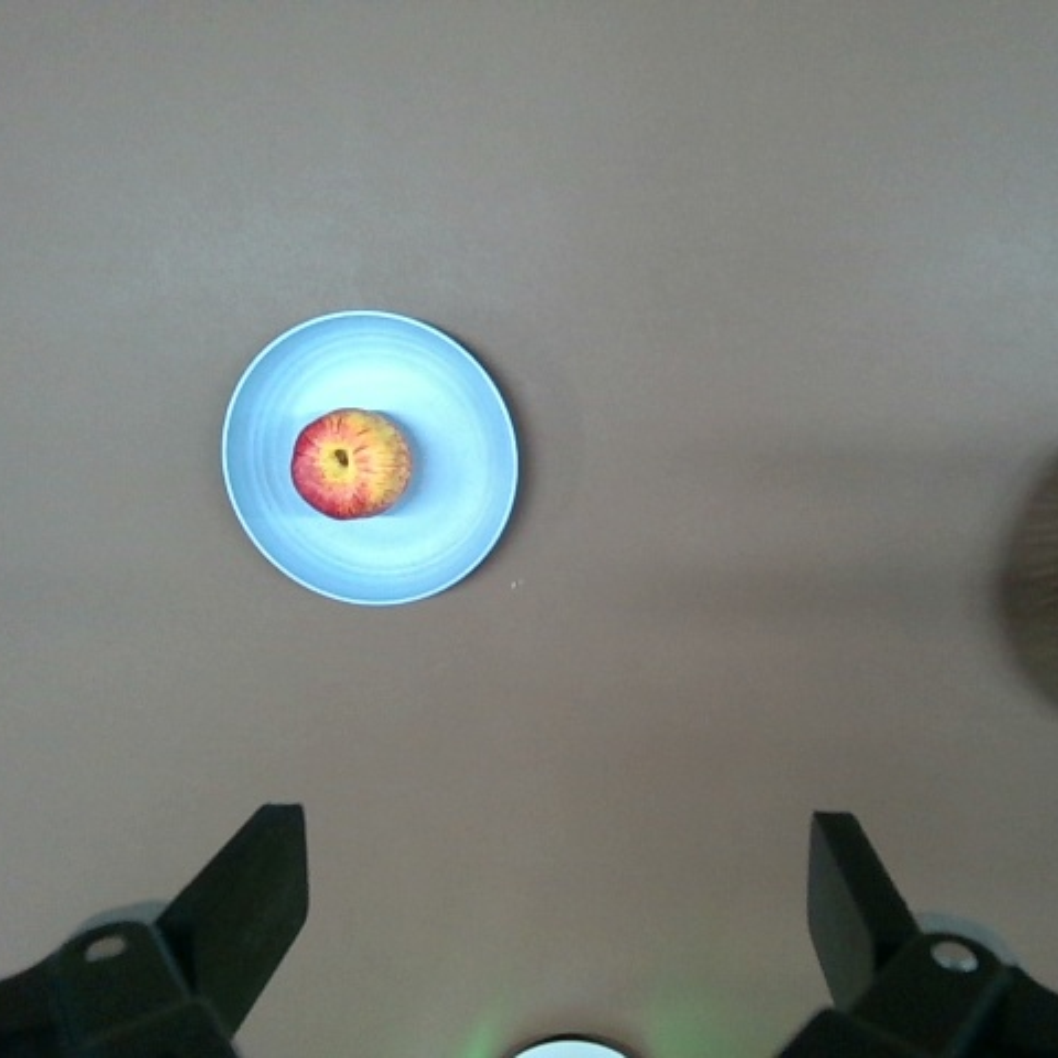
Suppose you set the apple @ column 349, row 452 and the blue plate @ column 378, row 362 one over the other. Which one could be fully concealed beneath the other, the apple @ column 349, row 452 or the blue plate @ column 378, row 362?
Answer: the apple
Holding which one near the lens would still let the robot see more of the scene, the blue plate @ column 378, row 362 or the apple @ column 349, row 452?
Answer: the apple
